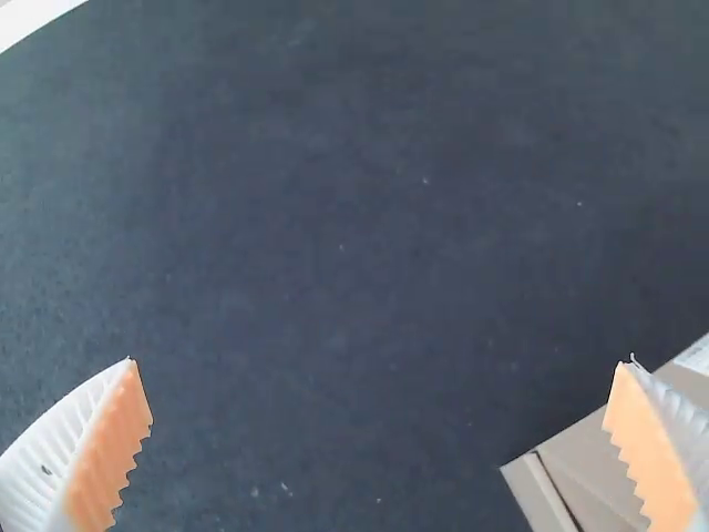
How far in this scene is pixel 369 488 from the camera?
14.65 inches

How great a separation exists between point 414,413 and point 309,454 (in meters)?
0.074

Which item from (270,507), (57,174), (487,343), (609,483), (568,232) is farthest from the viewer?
(57,174)

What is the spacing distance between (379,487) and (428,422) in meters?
0.053

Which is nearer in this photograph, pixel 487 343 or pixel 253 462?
pixel 253 462

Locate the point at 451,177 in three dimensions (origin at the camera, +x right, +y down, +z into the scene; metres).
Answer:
(0.054, -0.077, 0.467)

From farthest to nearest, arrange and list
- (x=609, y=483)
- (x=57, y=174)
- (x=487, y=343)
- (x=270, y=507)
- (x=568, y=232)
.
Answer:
(x=57, y=174) → (x=568, y=232) → (x=487, y=343) → (x=270, y=507) → (x=609, y=483)

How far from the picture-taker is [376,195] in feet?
1.518

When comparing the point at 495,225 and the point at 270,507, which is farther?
the point at 495,225

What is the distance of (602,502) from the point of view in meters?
0.275

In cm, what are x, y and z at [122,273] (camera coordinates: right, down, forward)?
(-20.4, -0.3, 44.3)

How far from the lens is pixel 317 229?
452 mm

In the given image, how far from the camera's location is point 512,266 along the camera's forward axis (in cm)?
43.4

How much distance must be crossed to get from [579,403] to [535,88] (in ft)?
0.917

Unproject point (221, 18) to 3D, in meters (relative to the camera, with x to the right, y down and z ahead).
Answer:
(-0.167, -0.268, 0.563)

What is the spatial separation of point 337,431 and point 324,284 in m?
0.106

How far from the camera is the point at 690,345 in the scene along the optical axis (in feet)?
1.321

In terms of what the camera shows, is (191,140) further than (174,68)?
No

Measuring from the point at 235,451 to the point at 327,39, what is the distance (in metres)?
0.378

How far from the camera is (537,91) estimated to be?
0.505 m

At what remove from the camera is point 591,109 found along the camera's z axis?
1.627 feet

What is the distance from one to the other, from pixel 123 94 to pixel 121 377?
494 millimetres

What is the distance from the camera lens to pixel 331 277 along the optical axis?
0.435 m
